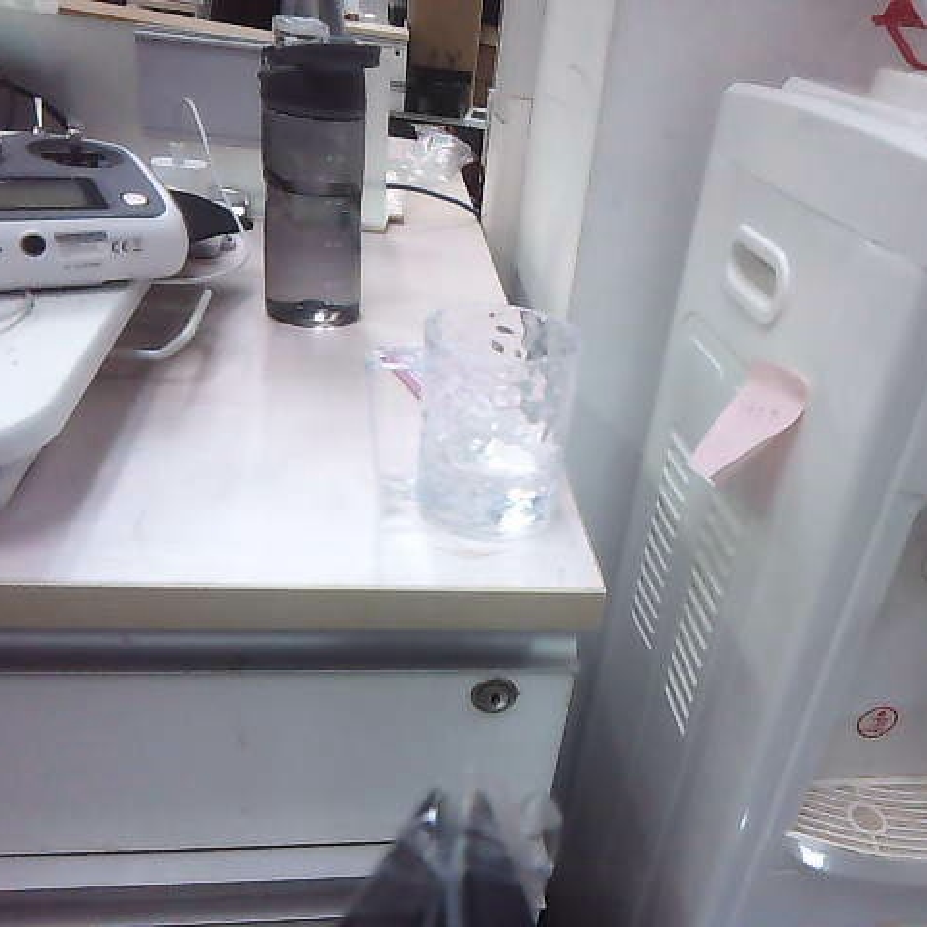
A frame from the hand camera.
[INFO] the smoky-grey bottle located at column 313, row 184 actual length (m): 0.194
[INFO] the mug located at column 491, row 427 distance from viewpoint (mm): 424
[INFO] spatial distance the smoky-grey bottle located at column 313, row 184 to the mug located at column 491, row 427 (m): 0.290
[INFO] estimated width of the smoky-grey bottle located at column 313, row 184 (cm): 6.7
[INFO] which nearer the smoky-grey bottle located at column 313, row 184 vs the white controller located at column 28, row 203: white controller
